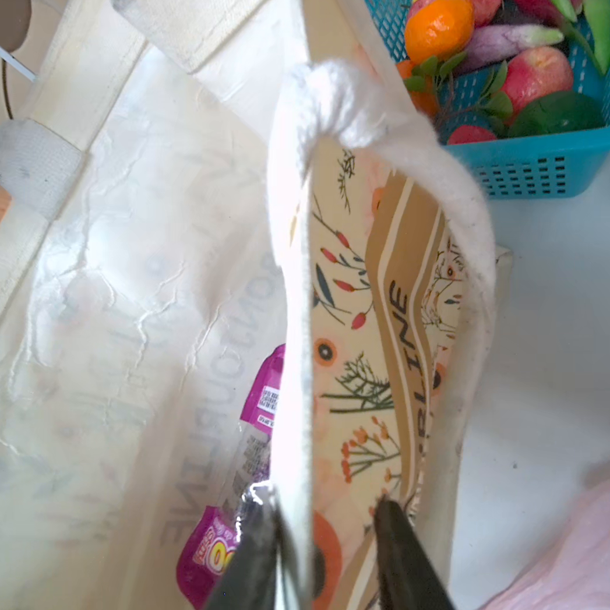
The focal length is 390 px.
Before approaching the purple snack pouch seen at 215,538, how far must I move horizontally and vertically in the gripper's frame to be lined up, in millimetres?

Left: 63 mm, down: 127 mm

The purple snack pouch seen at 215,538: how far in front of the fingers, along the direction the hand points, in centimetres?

Approx. 8.3 cm

